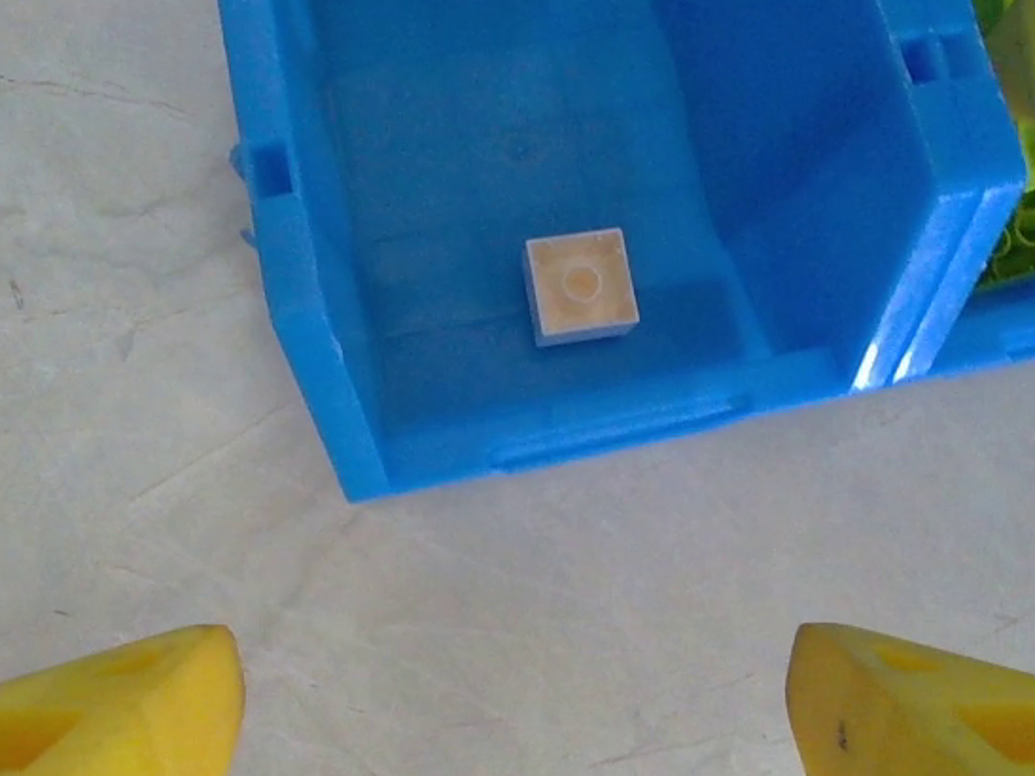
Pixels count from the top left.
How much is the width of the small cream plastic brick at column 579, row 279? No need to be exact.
Roughly 0.03 metres.
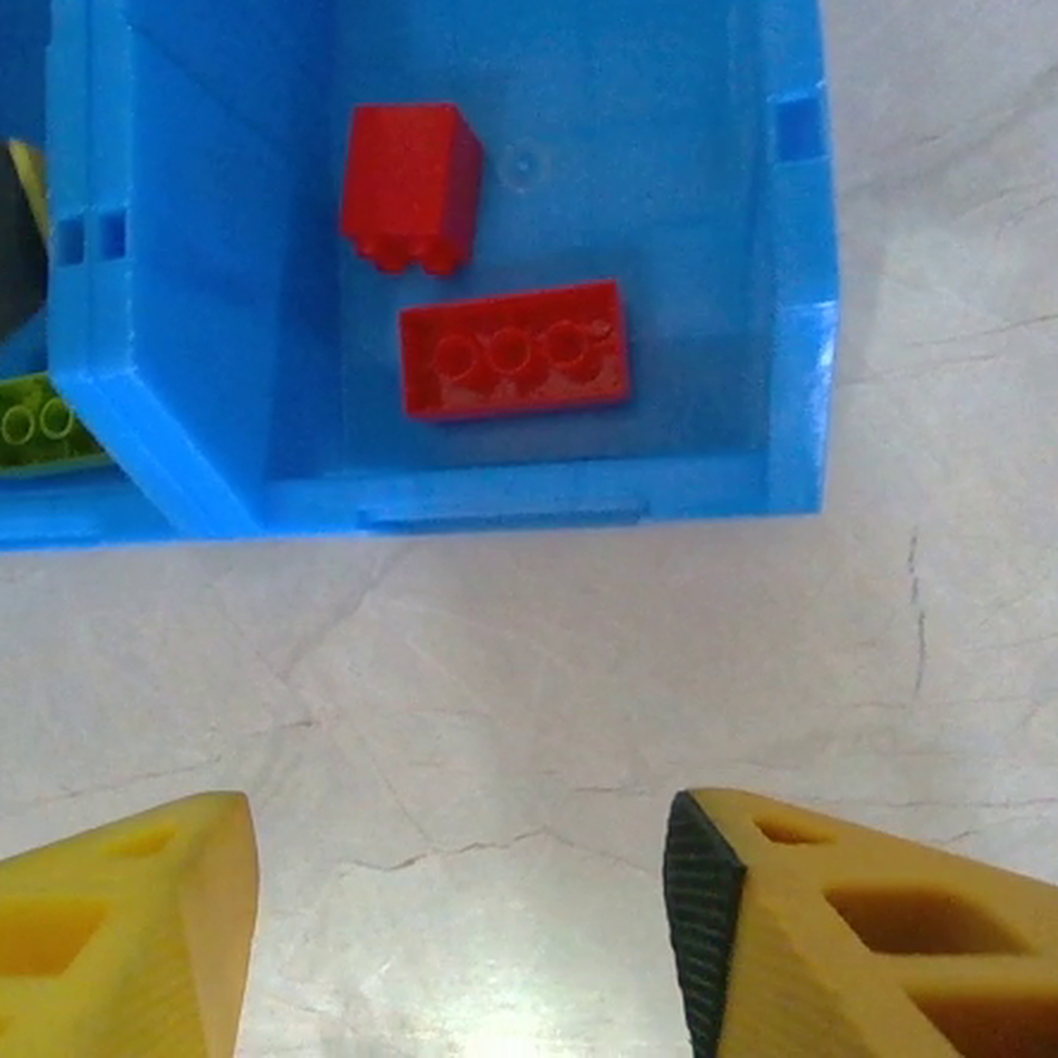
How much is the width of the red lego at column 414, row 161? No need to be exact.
Roughly 0.04 metres.
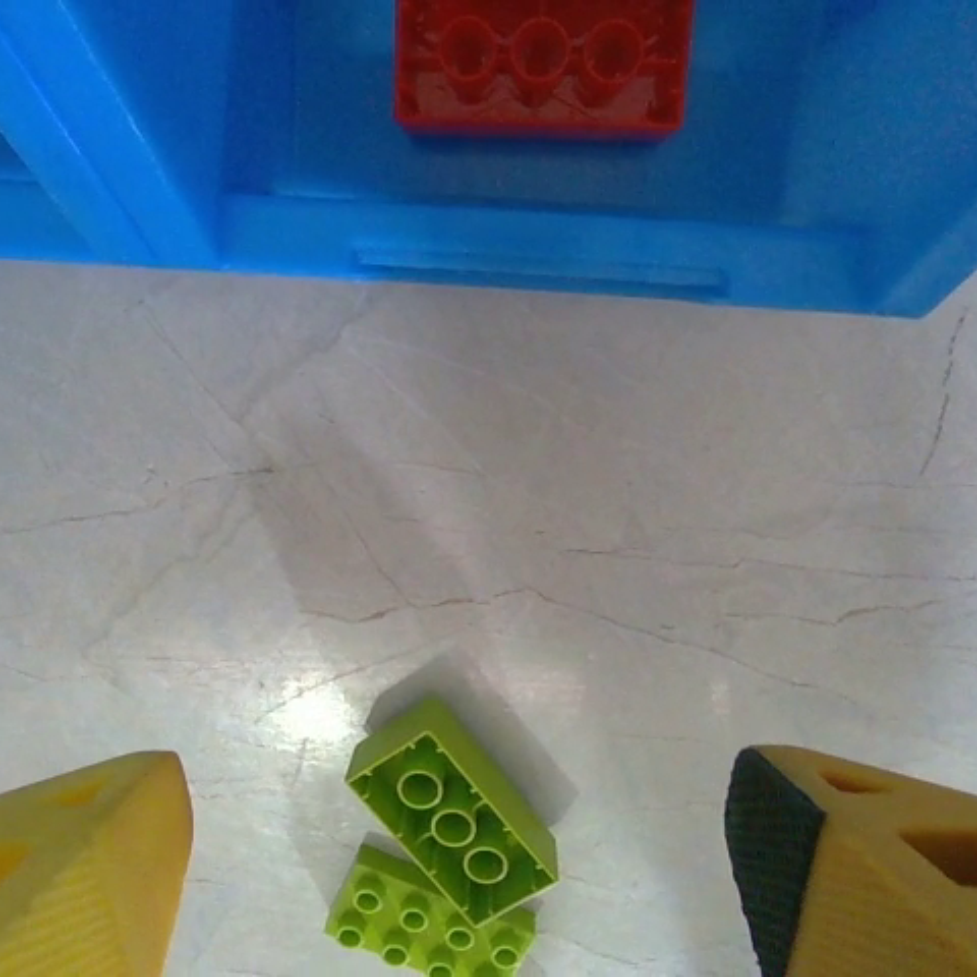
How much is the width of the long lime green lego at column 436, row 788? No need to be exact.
Roughly 0.04 metres.
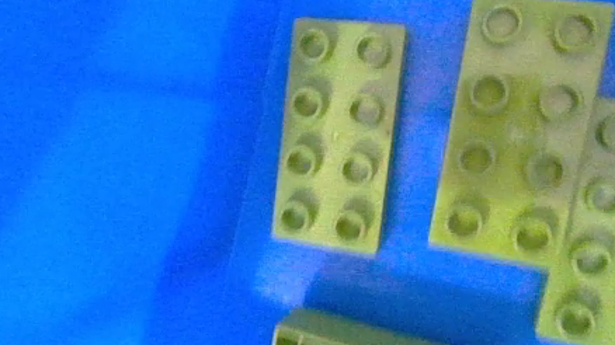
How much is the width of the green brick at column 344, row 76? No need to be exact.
Roughly 0.03 metres.
